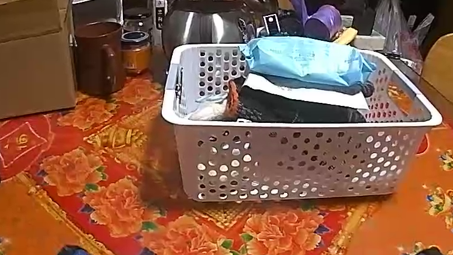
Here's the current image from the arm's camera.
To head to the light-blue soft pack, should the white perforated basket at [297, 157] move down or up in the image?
Up.
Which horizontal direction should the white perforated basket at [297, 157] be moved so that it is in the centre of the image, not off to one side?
Left.
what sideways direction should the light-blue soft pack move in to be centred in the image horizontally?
Left.
